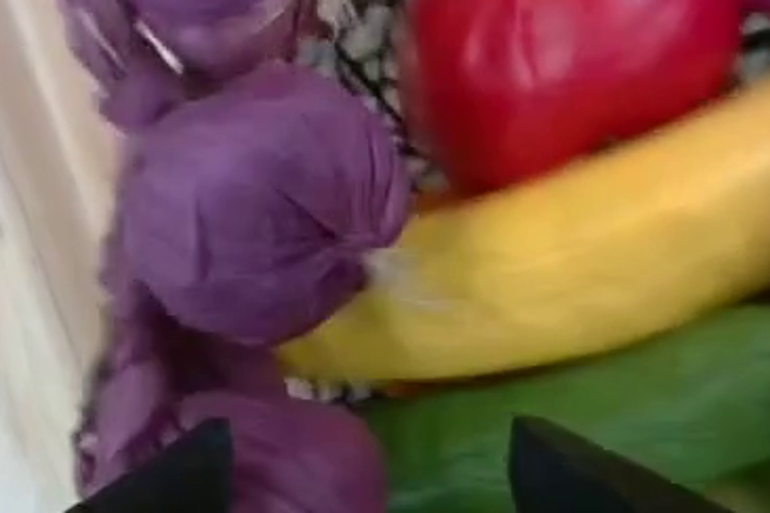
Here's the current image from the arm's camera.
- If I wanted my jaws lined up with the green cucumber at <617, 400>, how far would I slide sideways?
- The side offset from the fingertips to the green cucumber at <617, 400> works out to 5.5 cm right.
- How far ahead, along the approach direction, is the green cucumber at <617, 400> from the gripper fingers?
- Only counting the approach direction, the green cucumber at <617, 400> is forward of the fingertip plane by 3.3 cm.
